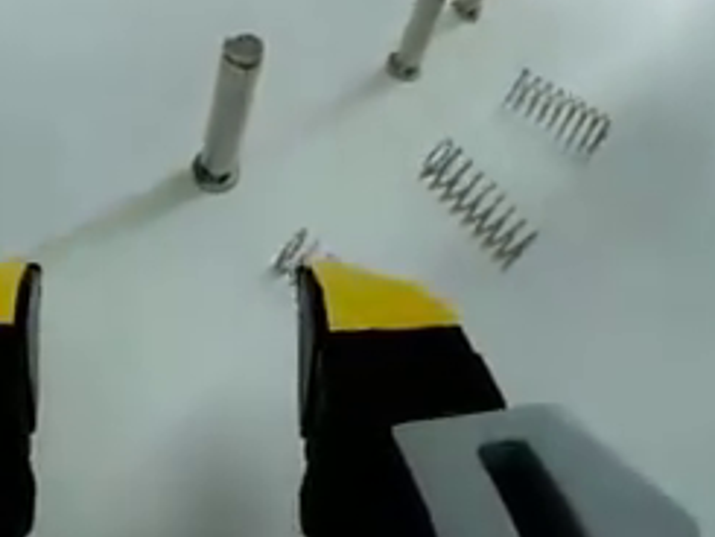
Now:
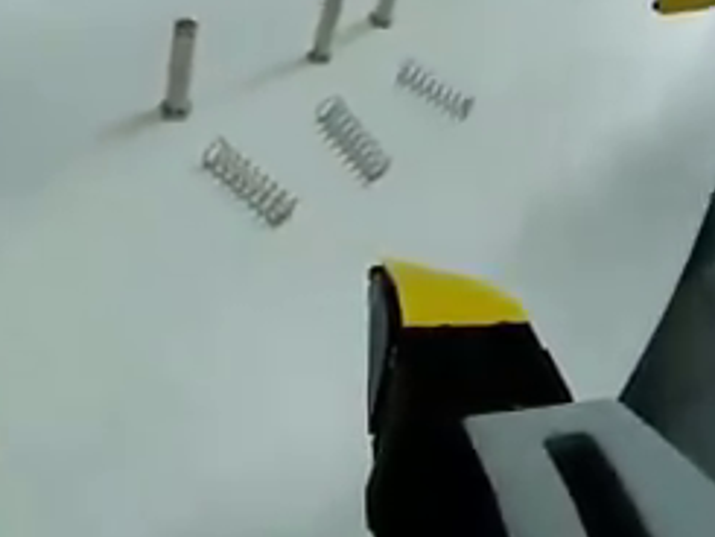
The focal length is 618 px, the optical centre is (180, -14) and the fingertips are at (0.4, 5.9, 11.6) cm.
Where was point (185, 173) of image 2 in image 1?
[251, 280]
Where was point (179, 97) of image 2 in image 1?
[224, 156]
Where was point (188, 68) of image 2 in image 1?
[241, 117]
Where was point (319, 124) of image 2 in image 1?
[427, 178]
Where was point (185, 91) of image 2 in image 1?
[233, 148]
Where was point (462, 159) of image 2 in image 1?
[614, 214]
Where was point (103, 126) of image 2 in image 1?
[116, 202]
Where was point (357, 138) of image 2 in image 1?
[482, 197]
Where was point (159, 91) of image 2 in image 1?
[191, 142]
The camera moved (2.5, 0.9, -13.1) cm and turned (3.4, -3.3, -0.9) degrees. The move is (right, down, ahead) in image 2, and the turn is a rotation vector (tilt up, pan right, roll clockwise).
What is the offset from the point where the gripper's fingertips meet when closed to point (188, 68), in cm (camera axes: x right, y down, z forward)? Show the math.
In image 1: (241, 117)
Lens distortion: small
Without the rotation = (241, 117) rotated by (-3.4, 3.3, 0.9) degrees = (276, 158)
Shift in y = 158 − 68 = 90 px
Pixels from centre = 158 − (-14) = 172 px
Depth = (focal length × move down − pixels from centre × move ahead) ÷ shift = (618 × 0.9 − 172 × (-13.1)) ÷ 90 = (556.2 − (-2253.2)) ÷ 90 = 2809.4 ÷ 90 = 31.2 cm
Right of the camera = (x − centre x) × depth ÷ focal length = (188 − 180) × 31.2 ÷ 618 = 0.4 cm
Down from the camera = (y − centre y) × depth ÷ focal length = (68 − (-14)) × 31.2 ÷ 618 = 4.1 cm
Offset = (right, down, depth) − fingertips = (0.4, 4.1, 31.2) − (0.4, 5.9, 11.6) = (0.0, -1.8, 19.6) cm
Would closing now pinch that exact spot? no
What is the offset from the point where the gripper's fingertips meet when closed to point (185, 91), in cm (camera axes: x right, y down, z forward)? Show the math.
In image 1: (233, 148)
Lens distortion: small
Without the rotation = (233, 148) rotated by (-3.4, 3.3, 0.9) degrees = (267, 190)
Shift in y = 190 − 91 = 99 px
Pixels from centre = 190 − (-14) = 204 px
Depth = (focal length × move down − pixels from centre × move ahead) ÷ shift = (618 × 0.9 − 204 × (-13.1)) ÷ 99 = (556.2 − (-2672.4)) ÷ 99 = 3228.6 ÷ 99 = 32.6 cm
Right of the camera = (x − centre x) × depth ÷ focal length = (185 − 180) × 32.6 ÷ 618 = 0.3 cm
Down from the camera = (y − centre y) × depth ÷ focal length = (91 − (-14)) × 32.6 ÷ 618 = 5.5 cm
Offset = (right, down, depth) − fingertips = (0.3, 5.5, 32.6) − (0.4, 5.9, 11.6) = (-0.1, -0.4, 21.0) cm
Would closing now pinch that exact spot? no
